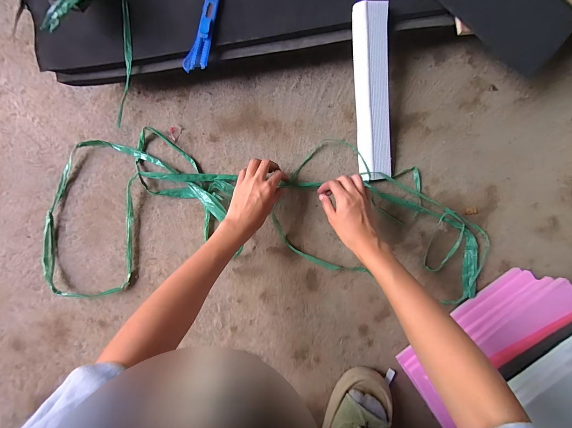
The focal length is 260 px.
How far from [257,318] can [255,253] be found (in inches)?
4.66

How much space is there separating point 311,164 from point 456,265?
339 mm

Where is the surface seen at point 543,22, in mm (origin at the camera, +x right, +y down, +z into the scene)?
(469, -350, 477)

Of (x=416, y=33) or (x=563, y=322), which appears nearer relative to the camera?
(x=563, y=322)

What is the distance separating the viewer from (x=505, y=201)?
1.685ft

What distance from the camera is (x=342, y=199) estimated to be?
37.8 centimetres

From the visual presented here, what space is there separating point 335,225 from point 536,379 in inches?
14.27

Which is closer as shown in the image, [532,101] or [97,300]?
[97,300]

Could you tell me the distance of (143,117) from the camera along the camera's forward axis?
46.8cm

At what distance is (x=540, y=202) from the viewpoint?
20.52 inches

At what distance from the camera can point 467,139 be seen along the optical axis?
0.519m

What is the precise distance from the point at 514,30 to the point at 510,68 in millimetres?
65

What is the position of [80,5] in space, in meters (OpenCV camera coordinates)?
(-0.288, -0.293, 0.363)

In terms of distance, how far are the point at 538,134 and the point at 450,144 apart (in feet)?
0.625

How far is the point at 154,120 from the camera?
468 mm

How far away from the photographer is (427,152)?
50.8 cm

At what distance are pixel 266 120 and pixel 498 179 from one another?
471 mm

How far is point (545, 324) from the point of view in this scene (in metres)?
0.426

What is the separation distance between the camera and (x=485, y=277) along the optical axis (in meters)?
0.505

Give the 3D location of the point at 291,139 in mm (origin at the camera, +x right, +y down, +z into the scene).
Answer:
(11, -140, 488)

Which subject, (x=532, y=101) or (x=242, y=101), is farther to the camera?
(x=532, y=101)
